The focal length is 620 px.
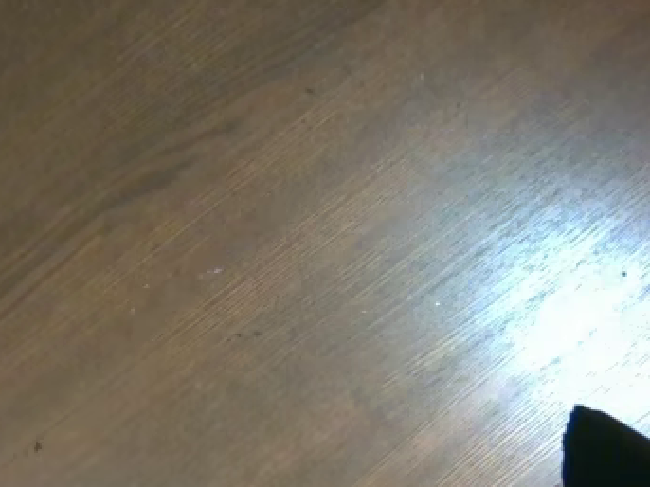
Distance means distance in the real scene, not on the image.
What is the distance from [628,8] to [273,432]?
33.1 centimetres

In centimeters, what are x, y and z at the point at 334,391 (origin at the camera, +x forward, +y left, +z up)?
(38.9, -0.4, -9.1)

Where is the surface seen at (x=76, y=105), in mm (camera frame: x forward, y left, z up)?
(334, 143, 80)

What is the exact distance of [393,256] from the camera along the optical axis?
38.4 cm

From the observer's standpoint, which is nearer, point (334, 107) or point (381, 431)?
point (334, 107)

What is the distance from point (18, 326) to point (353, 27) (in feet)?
0.871

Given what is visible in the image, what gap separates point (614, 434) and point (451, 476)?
0.346 m

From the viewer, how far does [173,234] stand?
0.355 m

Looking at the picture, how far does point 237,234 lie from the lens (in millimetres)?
363

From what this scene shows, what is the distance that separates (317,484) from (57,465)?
16.2cm

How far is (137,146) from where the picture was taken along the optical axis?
0.344 m

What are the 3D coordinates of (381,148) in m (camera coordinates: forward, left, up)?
(0.374, -0.032, 0.056)

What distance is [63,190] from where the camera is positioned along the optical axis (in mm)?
339

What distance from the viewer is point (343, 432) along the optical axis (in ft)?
1.291

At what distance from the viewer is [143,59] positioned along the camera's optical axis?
33.9cm

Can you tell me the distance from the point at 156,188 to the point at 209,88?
0.066m

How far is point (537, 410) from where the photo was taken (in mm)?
417

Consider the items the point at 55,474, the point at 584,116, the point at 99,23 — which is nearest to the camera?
the point at 99,23

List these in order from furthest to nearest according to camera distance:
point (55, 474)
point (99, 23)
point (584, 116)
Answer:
1. point (584, 116)
2. point (55, 474)
3. point (99, 23)

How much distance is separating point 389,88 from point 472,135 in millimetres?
58

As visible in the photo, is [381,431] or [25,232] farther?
[381,431]

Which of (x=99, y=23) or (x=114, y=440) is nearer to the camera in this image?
(x=99, y=23)

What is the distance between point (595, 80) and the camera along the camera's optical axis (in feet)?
1.293
